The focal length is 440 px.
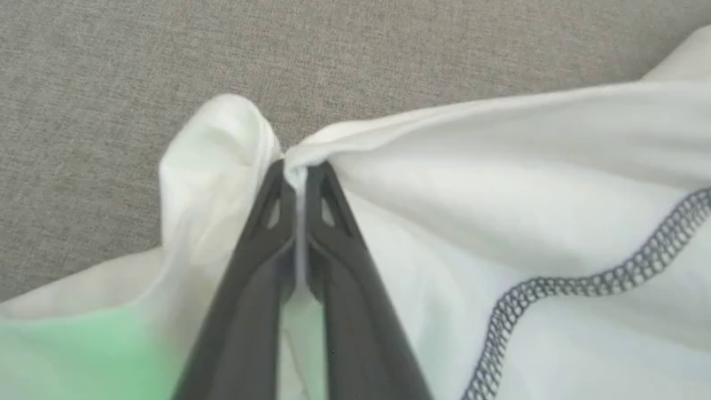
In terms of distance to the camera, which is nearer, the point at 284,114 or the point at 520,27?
the point at 284,114

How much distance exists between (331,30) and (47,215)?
12.4cm

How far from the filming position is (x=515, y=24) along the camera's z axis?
0.624 feet

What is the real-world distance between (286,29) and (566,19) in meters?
0.12

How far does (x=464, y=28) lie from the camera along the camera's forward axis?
18.3 centimetres

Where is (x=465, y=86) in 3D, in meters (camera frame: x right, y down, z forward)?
(0.042, -0.044, 0.171)

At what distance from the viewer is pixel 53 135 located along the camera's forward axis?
0.13m

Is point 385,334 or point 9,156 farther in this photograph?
point 9,156

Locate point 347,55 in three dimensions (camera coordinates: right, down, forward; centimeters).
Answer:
(-0.3, -5.7, 16.6)

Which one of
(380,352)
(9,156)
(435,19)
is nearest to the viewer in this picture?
(380,352)

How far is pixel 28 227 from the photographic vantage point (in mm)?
122

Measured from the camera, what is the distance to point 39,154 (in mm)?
130

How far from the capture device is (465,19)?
7.31 inches

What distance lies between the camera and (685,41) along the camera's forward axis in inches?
8.05

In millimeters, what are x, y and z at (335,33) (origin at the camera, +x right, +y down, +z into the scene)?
(-8, -68, 170)

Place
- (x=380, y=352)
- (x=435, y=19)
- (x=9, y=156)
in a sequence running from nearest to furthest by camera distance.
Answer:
(x=380, y=352)
(x=9, y=156)
(x=435, y=19)

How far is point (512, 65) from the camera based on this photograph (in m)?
0.18

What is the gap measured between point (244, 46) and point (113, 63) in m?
0.05

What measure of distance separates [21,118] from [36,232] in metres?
0.04

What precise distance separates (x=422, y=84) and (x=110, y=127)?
0.379 ft

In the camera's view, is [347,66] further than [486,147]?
Yes

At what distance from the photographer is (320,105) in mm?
155
